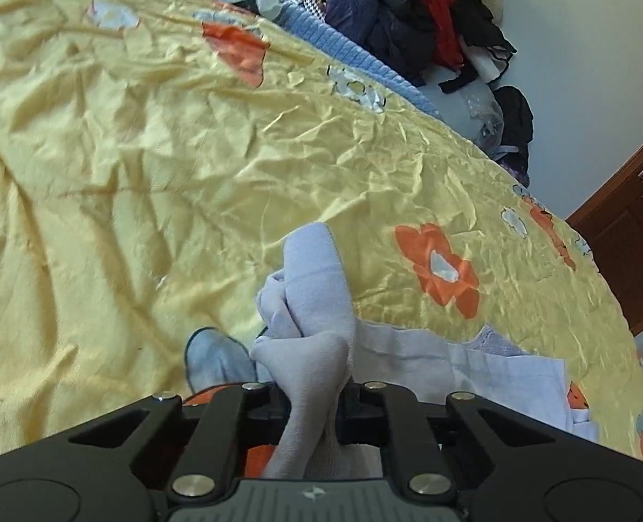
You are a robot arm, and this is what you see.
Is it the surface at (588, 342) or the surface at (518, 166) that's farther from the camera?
surface at (518, 166)
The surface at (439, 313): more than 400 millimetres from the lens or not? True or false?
False
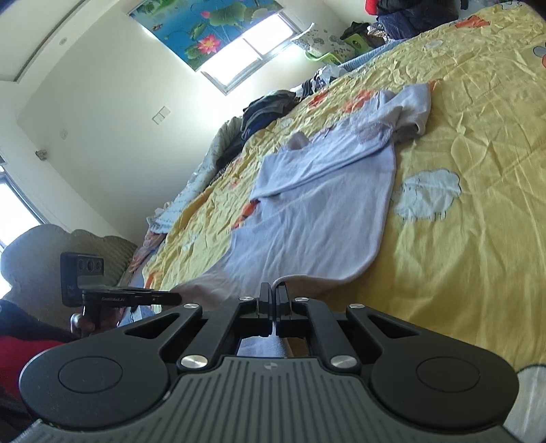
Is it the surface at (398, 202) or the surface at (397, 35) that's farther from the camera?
surface at (397, 35)
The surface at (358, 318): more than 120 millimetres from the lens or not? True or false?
False
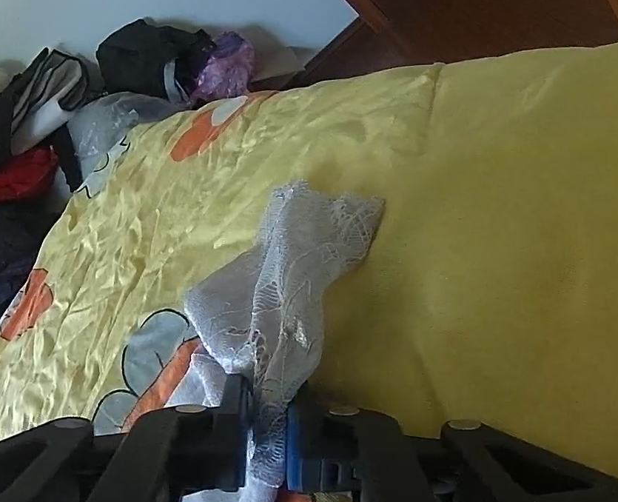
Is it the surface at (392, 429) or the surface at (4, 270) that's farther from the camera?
surface at (4, 270)
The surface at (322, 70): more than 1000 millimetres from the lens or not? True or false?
True
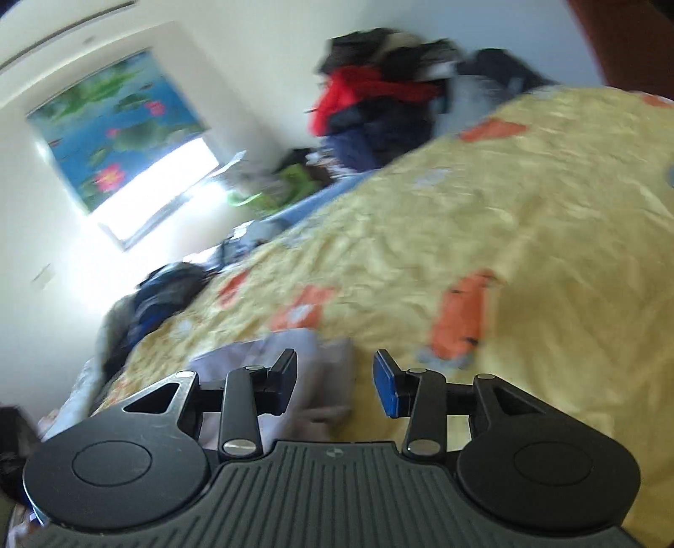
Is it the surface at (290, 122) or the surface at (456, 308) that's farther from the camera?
surface at (290, 122)
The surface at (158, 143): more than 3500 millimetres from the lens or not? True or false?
False
